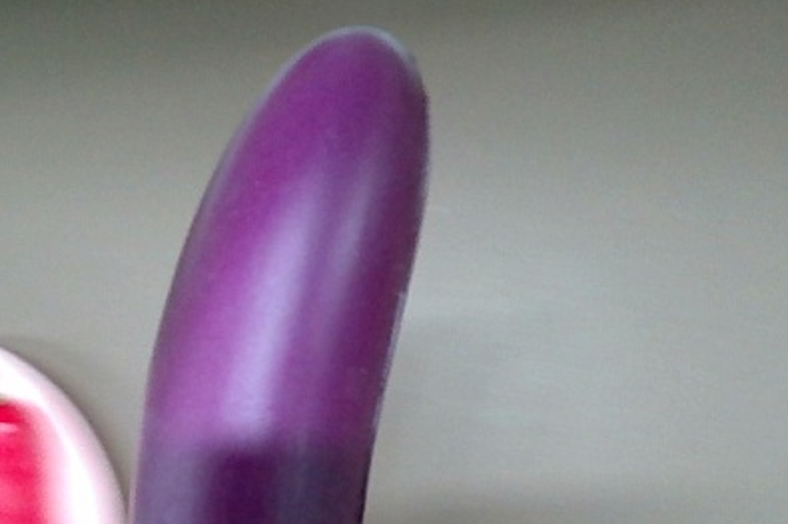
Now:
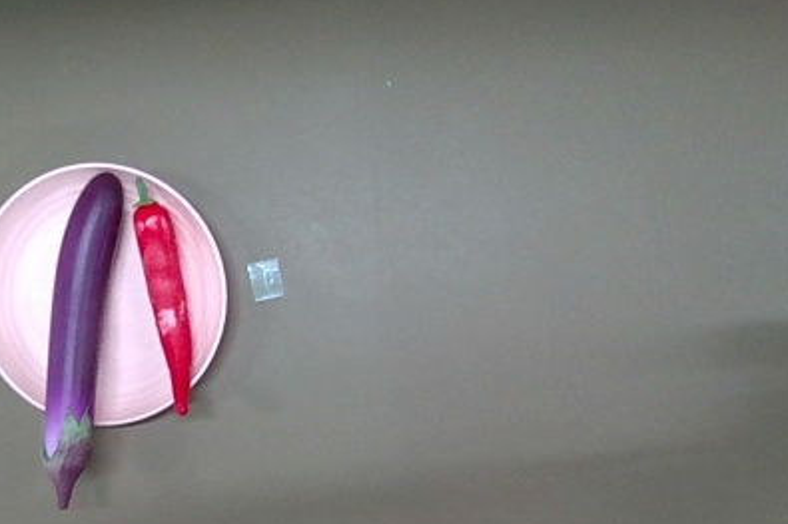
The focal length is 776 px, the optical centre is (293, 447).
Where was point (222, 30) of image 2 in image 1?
[150, 112]
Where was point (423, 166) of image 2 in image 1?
[491, 350]
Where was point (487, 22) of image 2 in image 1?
[615, 105]
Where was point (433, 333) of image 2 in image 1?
out of view
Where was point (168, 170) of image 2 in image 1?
[49, 338]
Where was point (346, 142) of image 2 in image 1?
hidden
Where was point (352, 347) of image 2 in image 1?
out of view
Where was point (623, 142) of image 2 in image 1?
out of view
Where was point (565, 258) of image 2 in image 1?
out of view
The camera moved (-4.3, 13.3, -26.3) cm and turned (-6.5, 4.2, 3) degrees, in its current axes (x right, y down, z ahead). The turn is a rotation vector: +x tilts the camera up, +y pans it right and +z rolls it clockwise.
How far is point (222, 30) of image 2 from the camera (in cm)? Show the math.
Match in image 1: (150, 112)
Lens distortion: small
Corrected for the turn = (150, 112) rotated by (6.5, -4.2, -3) degrees = (59, 5)
Disparity in x = 59 − 222 = -163 px
Pixels from centre = 59 − 293 = -234 px
Depth = (focal length × move right − pixels from centre × move ahead) ÷ disparity = (776 × (-4.3) − (-234) × (-26.3)) ÷ (-163) = (-3336.8 − 6154.2) ÷ (-163) = -9491 ÷ (-163) = 58.2 cm
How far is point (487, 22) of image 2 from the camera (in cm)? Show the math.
Match in image 1: (615, 105)
Lens distortion: small
Corrected for the turn = (615, 105) rotated by (6.5, -4.2, -3) degrees = (546, -11)
Disparity in x = 546 − 487 = 59 px
Pixels from centre = 546 − 293 = 253 px
Depth = (focal length × move right − pixels from centre × move ahead) ÷ disparity = (776 × (-4.3) − 253 × (-26.3)) ÷ 59 = (-3336.8 − (-6653.9)) ÷ 59 = 3317.1 ÷ 59 = 56.2 cm
